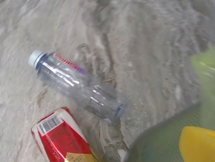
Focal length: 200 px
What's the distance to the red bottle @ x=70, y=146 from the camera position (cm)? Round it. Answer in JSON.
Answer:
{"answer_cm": 26}
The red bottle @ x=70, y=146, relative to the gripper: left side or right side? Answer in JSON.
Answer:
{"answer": "left"}
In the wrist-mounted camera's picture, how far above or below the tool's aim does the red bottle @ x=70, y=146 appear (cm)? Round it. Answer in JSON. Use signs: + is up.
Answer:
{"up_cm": -14}
